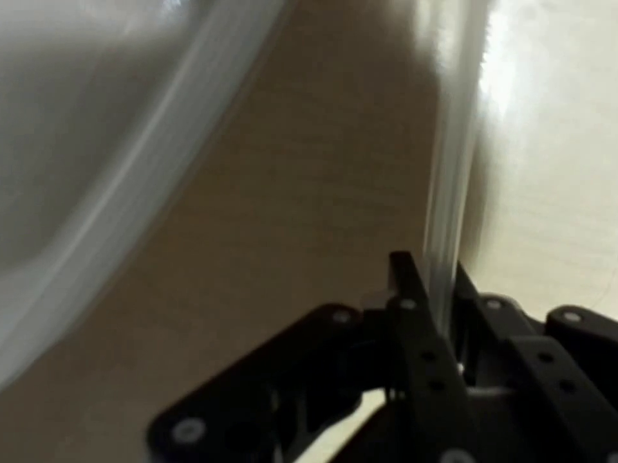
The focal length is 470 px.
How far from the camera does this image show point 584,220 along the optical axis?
0.200 m

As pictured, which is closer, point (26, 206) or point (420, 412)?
point (420, 412)

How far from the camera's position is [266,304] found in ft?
0.671

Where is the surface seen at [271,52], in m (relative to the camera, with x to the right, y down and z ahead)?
(-0.014, -0.068, 0.179)

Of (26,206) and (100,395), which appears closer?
(26,206)

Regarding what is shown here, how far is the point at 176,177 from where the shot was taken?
0.189 m

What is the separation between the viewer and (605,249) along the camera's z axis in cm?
20.4

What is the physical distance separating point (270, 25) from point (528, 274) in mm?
150

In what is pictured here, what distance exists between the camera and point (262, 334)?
0.208 metres

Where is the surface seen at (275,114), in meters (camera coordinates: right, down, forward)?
(-0.013, -0.046, 0.185)

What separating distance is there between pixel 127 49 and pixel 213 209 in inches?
2.55

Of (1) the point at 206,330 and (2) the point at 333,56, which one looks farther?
(1) the point at 206,330

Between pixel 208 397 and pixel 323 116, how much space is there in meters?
0.123

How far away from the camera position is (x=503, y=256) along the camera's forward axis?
20.3cm

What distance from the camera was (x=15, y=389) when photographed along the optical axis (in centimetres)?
20.9

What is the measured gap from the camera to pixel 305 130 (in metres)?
0.187

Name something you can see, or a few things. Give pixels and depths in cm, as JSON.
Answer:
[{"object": "bowl", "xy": [584, 161], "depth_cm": 19.4}]

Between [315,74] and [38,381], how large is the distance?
0.568 feet
